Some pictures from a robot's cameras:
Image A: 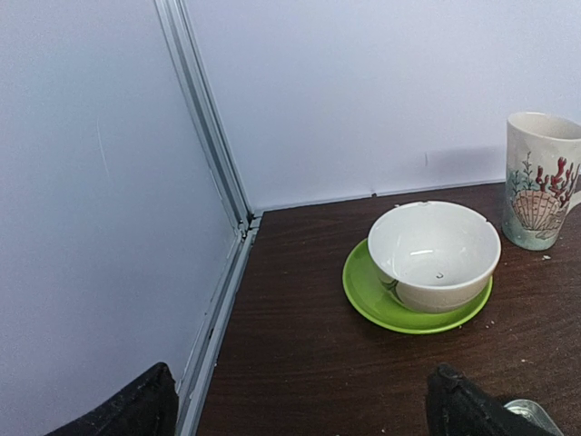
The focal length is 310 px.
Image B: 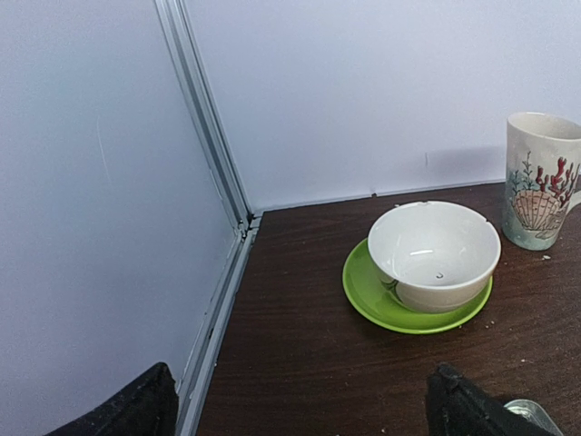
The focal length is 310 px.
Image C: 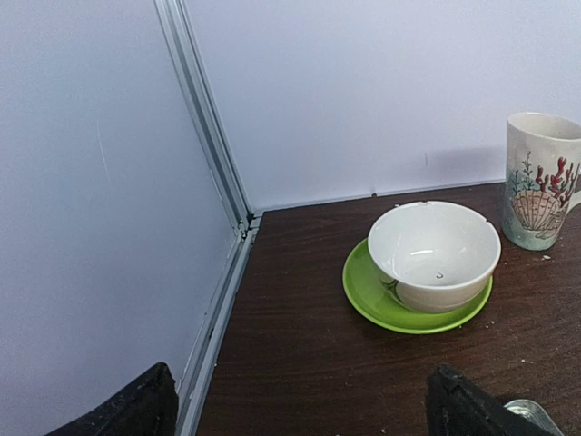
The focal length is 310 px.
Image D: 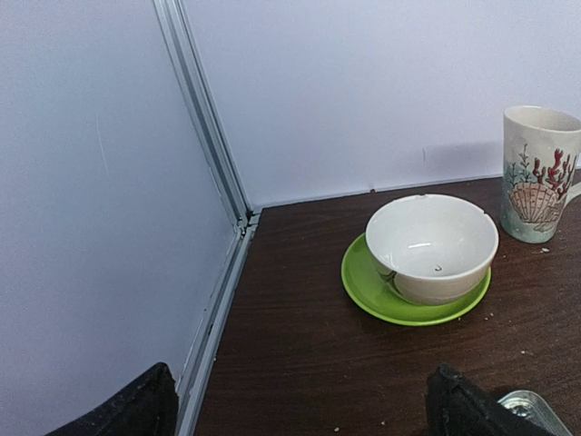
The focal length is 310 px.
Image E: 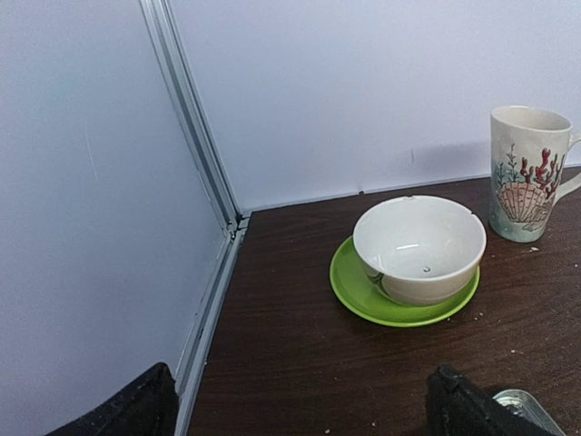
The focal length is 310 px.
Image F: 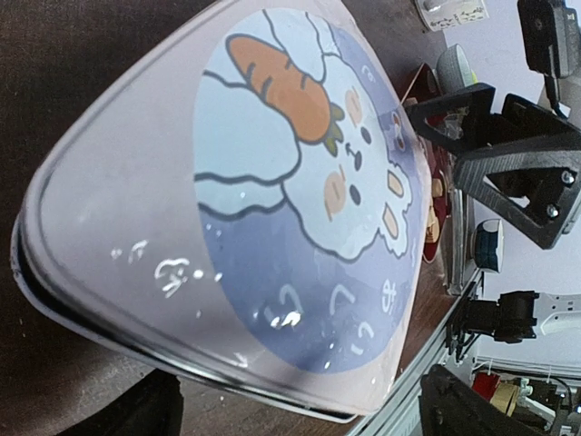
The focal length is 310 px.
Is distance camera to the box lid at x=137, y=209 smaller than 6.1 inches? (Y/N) Y
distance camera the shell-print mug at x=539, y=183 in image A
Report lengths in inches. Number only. 9.2
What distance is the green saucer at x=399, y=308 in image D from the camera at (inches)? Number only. 10.1
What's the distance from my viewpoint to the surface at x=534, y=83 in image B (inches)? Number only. 13.3
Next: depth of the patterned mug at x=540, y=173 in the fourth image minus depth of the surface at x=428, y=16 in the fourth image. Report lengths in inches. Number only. -3.7
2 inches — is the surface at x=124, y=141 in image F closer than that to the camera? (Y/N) N
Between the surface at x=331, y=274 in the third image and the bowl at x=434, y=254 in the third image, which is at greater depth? surface at x=331, y=274 in the third image
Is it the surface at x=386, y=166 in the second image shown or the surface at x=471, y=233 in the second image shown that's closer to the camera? surface at x=471, y=233 in the second image shown
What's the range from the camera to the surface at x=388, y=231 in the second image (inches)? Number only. 11.2
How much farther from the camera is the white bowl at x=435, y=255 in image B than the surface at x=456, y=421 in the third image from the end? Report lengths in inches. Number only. 8.6
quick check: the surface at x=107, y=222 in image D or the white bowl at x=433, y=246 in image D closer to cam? surface at x=107, y=222 in image D
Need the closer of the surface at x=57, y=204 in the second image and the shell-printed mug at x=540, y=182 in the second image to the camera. surface at x=57, y=204 in the second image
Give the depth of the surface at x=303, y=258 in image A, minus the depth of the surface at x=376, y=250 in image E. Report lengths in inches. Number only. 3.3
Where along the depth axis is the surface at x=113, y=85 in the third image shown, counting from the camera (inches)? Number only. 9.7
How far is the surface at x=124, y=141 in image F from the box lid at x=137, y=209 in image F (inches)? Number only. 0.6
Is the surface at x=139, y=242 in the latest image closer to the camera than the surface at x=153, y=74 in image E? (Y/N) Y
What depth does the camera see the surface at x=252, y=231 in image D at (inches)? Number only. 17.9
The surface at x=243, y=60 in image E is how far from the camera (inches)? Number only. 15.4
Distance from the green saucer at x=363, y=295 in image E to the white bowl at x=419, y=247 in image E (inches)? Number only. 3.0
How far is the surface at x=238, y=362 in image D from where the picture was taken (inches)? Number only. 10.2
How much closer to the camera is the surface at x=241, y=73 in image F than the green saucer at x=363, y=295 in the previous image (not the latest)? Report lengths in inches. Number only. 7.8
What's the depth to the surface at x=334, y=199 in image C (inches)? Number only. 19.7
